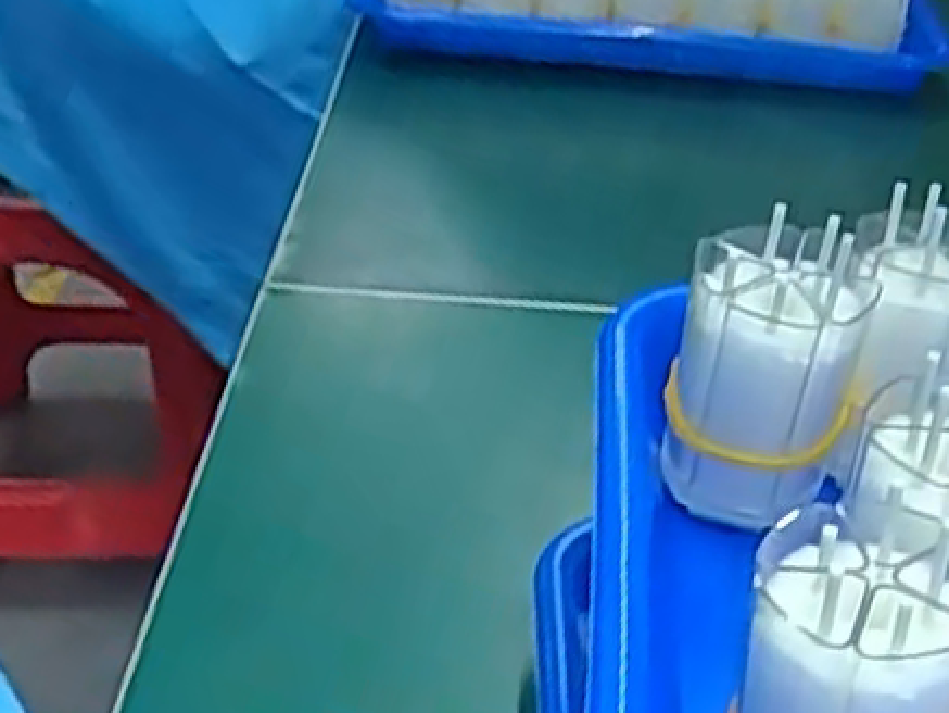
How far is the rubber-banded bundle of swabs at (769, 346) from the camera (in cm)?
32.6
